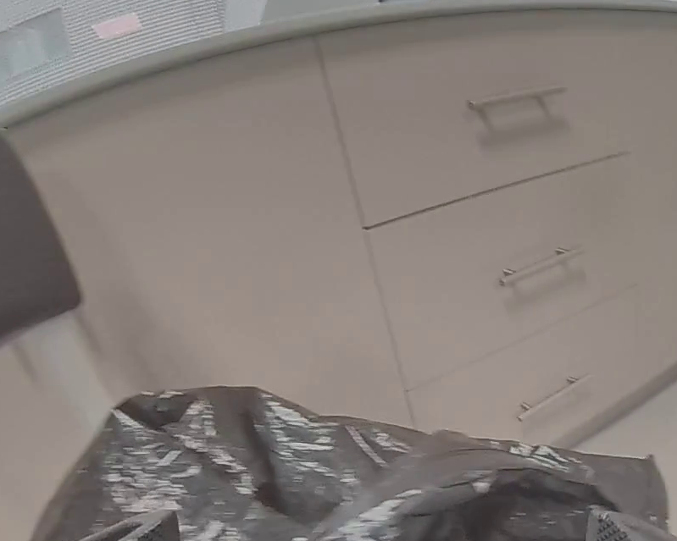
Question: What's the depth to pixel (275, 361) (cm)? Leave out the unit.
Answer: 50.3

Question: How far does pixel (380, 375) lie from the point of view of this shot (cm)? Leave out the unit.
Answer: 54.5

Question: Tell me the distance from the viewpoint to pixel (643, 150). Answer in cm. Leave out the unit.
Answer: 59.2

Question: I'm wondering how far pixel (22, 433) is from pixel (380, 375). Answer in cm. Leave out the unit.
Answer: 44.4

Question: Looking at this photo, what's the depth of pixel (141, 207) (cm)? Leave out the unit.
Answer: 43.3

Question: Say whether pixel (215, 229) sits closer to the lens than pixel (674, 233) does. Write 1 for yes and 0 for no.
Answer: 1

